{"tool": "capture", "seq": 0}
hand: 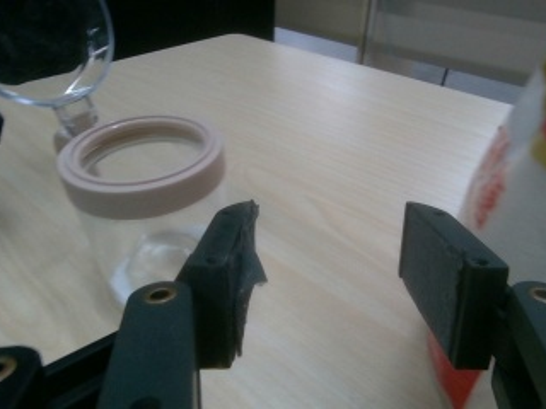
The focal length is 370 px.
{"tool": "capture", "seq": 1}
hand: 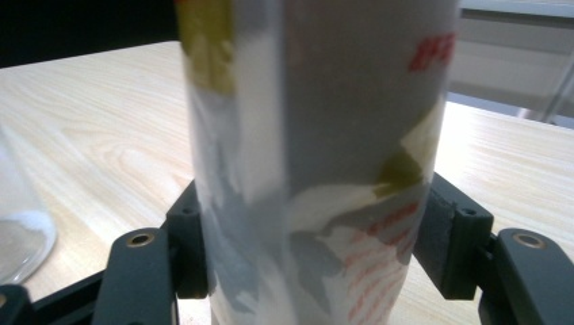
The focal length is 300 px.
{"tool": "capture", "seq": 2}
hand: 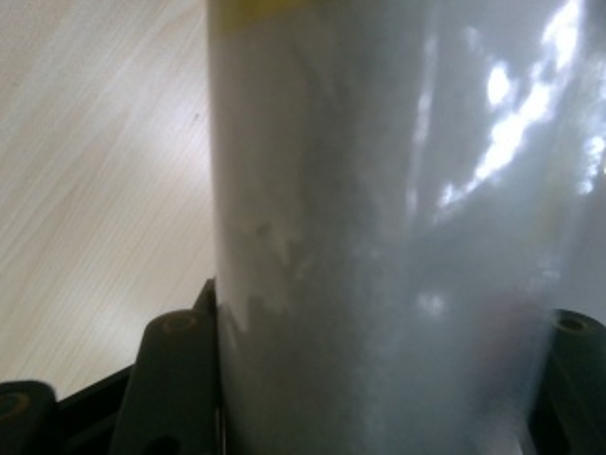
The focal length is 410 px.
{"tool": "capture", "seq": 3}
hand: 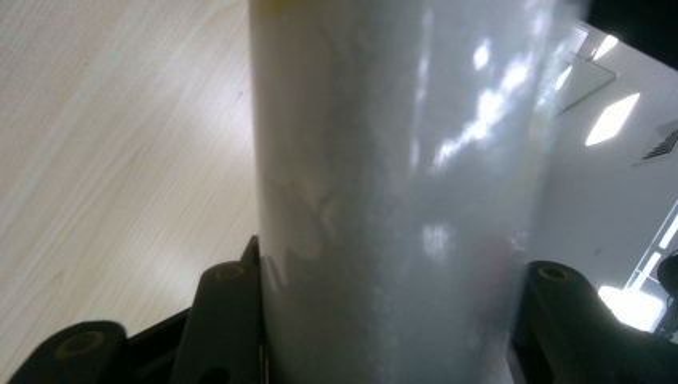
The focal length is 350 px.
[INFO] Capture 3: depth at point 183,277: 448 millimeters.
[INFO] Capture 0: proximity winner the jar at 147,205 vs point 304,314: The jar at 147,205.
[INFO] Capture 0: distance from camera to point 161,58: 610 millimeters.
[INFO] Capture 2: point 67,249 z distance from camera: 277 millimeters.
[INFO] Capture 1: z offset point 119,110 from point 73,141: 62 millimeters.
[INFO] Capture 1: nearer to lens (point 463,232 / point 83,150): Point 463,232.
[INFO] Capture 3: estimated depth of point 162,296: 428 millimeters.
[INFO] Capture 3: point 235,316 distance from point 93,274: 289 millimeters.
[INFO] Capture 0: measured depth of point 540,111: 111 millimeters.
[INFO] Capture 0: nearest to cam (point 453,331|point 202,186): Point 453,331.
